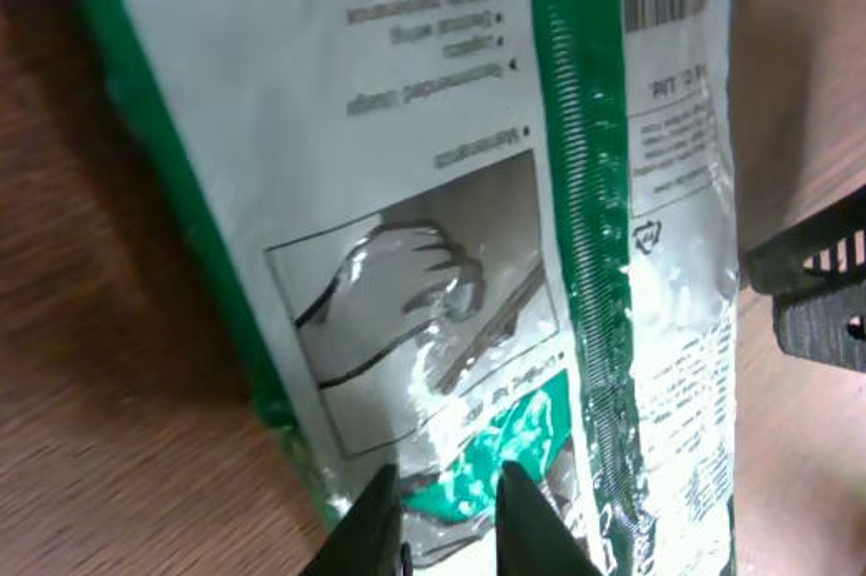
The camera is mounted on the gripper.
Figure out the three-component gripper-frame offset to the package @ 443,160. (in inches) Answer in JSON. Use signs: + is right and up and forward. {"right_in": 0.0, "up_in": 2.1, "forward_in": 0.8}
